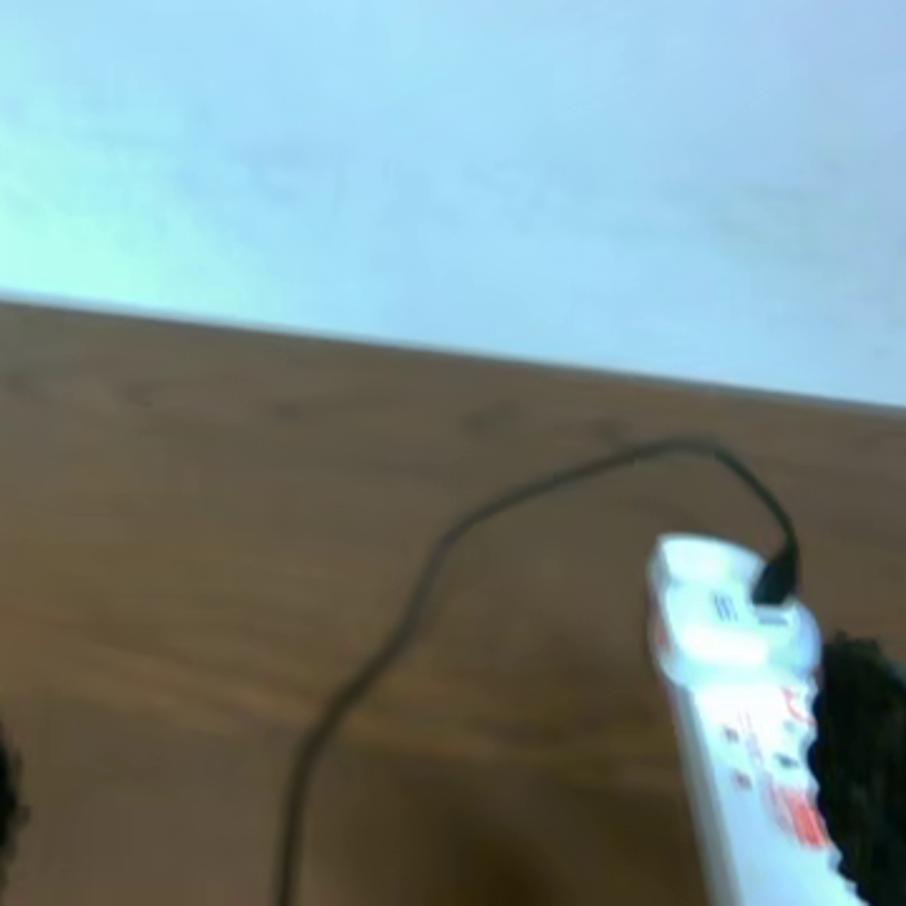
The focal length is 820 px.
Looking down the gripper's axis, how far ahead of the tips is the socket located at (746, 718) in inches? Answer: about 8.5 inches
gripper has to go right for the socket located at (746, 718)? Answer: yes
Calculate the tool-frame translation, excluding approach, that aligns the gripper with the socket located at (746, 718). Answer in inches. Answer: 6.4 inches to the right, 7.7 inches down
